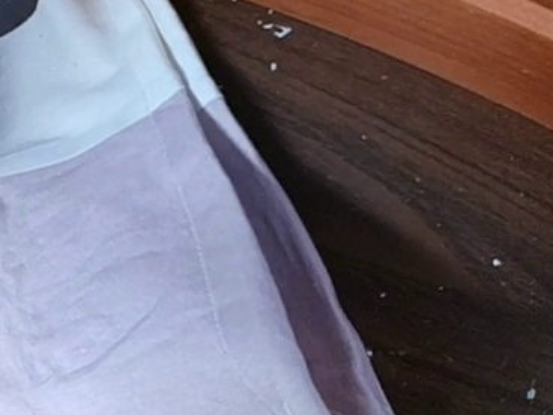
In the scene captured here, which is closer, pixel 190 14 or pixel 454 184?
pixel 454 184

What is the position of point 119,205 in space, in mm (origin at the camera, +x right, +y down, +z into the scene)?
(-51, 0, 161)

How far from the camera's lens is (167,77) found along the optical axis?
6.34 inches

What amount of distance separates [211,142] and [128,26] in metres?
0.057

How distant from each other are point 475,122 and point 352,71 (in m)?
0.041

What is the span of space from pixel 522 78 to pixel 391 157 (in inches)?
1.77

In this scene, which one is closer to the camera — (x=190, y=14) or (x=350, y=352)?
(x=350, y=352)

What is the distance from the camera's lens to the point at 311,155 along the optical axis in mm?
152

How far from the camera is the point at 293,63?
0.158 meters

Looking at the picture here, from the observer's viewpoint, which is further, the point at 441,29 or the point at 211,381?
the point at 211,381

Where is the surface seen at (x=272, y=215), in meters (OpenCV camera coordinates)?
(-0.001, 0.002, 0.148)

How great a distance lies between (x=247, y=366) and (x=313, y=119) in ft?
0.247

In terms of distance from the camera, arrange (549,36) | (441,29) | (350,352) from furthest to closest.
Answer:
1. (350,352)
2. (441,29)
3. (549,36)

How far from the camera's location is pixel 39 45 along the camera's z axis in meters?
0.181

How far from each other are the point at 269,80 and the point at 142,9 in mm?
55

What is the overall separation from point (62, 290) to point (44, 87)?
0.077 m

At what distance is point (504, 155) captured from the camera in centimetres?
13.7

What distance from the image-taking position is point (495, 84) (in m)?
0.128

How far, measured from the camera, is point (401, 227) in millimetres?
143

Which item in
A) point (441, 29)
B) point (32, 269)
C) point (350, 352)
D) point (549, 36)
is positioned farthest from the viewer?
point (32, 269)

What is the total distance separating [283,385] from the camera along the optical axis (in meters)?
0.127

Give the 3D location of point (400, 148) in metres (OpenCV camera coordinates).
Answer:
(0.036, -0.017, 0.146)

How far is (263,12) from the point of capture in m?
0.163
